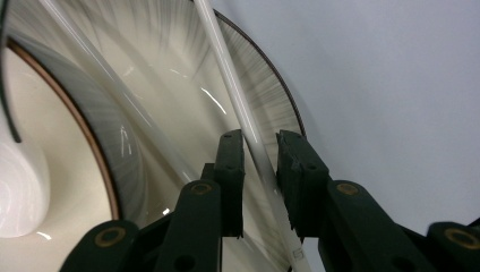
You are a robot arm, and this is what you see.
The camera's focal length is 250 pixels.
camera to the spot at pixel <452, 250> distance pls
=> 4.8 cm.
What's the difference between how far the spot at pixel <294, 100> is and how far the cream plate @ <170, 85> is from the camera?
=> 2.6 cm.
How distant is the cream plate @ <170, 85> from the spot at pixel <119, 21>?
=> 4.2 cm.
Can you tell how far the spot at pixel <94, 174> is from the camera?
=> 11.4 cm.
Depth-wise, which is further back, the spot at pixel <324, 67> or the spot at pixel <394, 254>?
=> The spot at pixel <324, 67>.
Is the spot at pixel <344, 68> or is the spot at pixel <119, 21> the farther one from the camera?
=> The spot at pixel <344, 68>.
